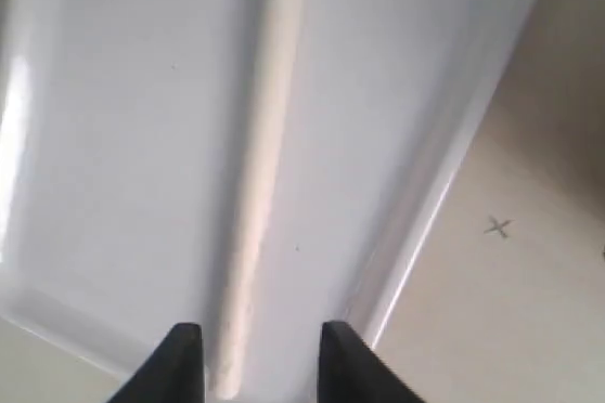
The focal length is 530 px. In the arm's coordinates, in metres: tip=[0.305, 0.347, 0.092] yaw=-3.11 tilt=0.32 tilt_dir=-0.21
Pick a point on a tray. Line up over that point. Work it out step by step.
Tray: at (114, 156)
Spot straight below the gripper: (335, 229)
Error right in the image ≈ -0.101 m
Error up in the image ≈ 0.023 m
Image right, in the arm's axes = (cos(yaw), sin(yaw)) = (cos(-3.11), sin(-3.11)) = (-1.000, -0.032)
Image up, in the arm's axes = (-sin(yaw), cos(yaw)) = (0.032, -1.000)
Move = error right * image right + error up * image up = -0.101 * (-1.000, -0.032) + 0.023 * (0.032, -1.000) = (0.102, -0.020) m
New position = tip + move = (0.305, 0.347) + (0.102, -0.020) = (0.407, 0.327) m
Length of the move = sqrt(0.102^2 + (-0.020)^2) = 0.104 m
Already lined up (within 0.02 m)? 0.104 >= 0.02, so no
